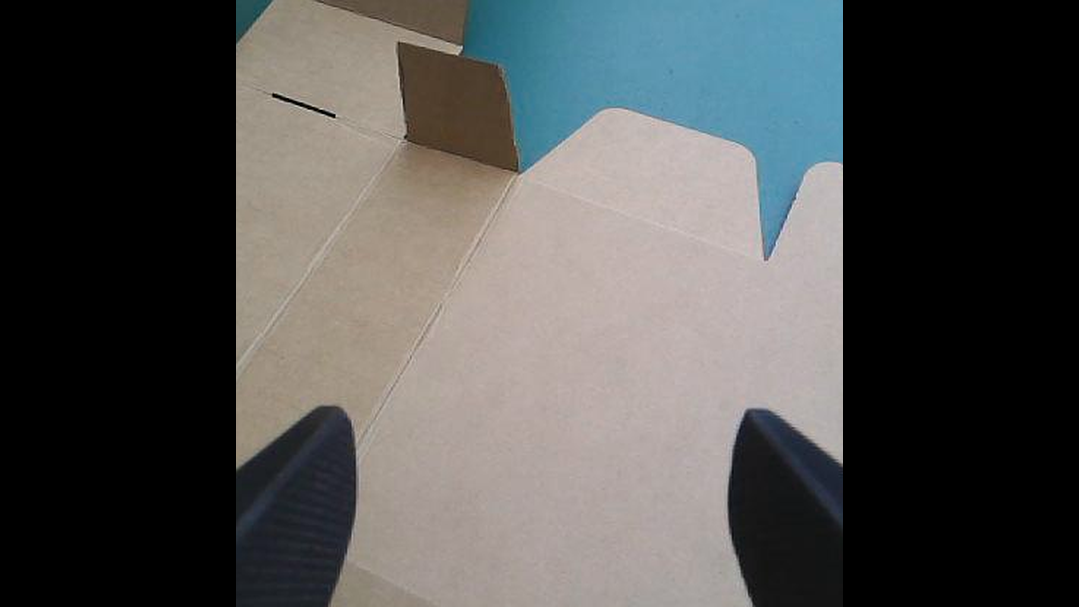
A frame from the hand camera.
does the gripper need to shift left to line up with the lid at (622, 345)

no

